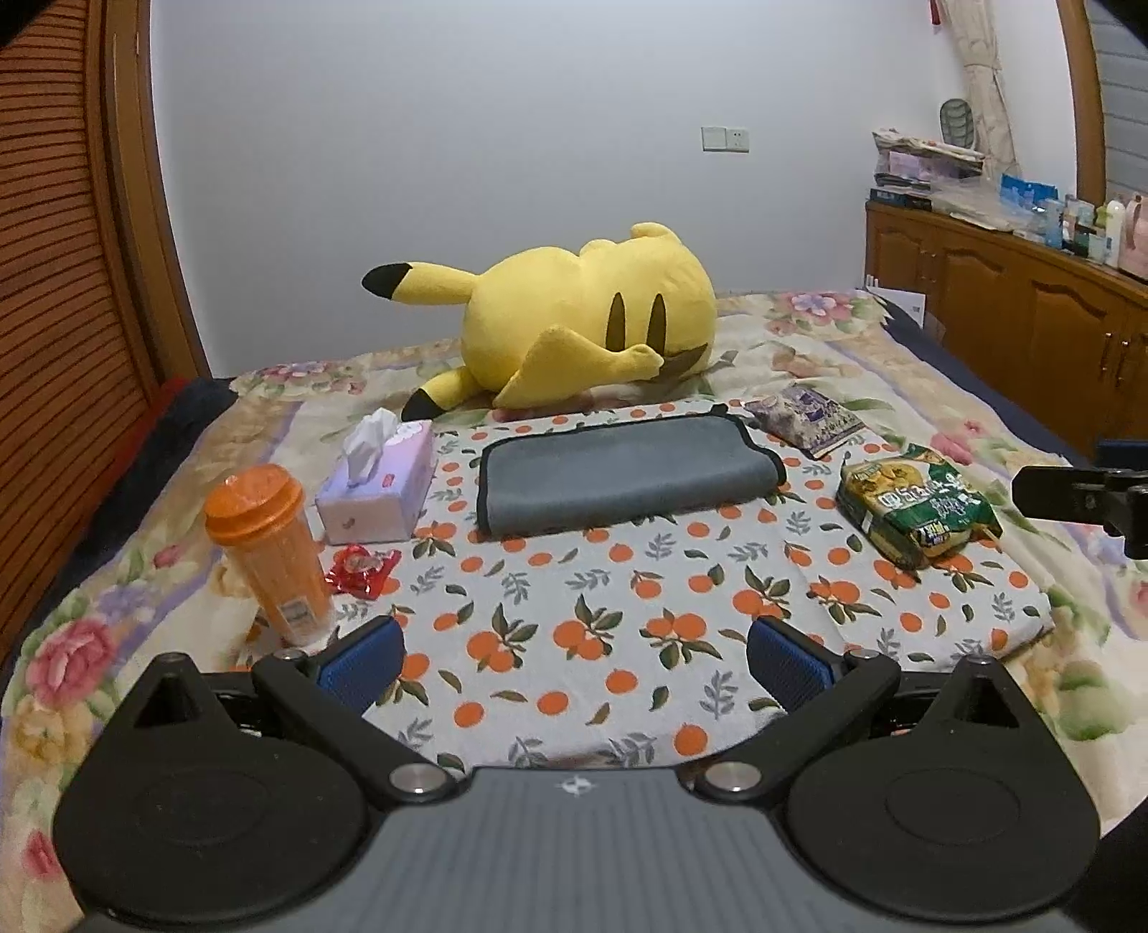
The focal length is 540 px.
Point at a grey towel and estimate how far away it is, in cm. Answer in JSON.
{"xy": [625, 478], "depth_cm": 53.1}
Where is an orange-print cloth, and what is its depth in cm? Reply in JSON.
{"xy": [575, 632], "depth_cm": 39.0}
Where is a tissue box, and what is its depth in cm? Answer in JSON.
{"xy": [377, 489], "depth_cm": 47.5}
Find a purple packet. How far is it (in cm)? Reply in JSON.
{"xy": [804, 417], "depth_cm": 58.9}
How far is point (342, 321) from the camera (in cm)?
168.4
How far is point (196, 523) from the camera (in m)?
0.544
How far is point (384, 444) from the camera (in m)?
0.546
